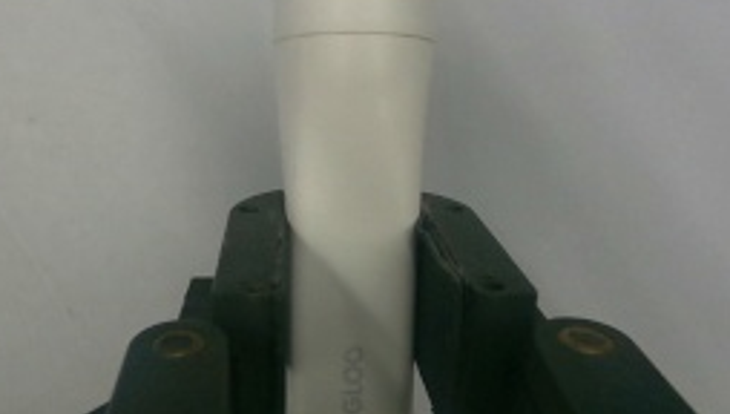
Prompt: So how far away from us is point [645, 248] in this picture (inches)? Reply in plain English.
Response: Relative to the camera, point [645, 248] sits at a depth of 5.9 inches.

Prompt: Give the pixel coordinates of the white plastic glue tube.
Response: [352, 185]

